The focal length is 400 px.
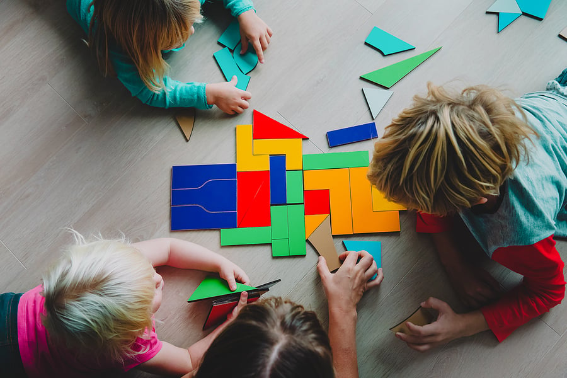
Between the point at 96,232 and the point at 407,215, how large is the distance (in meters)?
0.80

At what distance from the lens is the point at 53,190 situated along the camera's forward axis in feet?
3.43

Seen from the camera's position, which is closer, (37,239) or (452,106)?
(452,106)

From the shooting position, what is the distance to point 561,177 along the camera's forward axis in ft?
2.56

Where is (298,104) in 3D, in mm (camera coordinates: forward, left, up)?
(1075, -42, 229)

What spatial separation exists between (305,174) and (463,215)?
38 cm

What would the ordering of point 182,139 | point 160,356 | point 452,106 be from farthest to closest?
point 182,139
point 160,356
point 452,106

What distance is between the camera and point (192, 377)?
0.79 m

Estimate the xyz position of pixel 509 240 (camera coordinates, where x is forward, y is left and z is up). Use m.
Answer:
(0.79, -0.45, -0.10)

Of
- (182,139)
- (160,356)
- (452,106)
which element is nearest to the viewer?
(452,106)

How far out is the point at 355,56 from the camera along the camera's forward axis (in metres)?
1.10

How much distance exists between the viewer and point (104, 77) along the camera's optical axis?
1.09m

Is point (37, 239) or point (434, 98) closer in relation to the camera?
point (434, 98)

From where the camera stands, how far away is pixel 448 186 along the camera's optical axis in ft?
2.19

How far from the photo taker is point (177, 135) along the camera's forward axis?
1066mm

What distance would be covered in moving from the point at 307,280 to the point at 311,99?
48 cm

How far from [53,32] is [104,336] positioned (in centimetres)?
86

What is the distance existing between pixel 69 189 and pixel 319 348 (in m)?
0.78

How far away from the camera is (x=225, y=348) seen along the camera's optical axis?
62cm

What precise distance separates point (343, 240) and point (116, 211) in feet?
1.95

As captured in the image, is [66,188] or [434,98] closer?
[434,98]

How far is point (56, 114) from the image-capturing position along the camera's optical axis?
3.54 feet

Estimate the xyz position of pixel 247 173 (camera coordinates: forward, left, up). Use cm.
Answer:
(104, 9, 4)
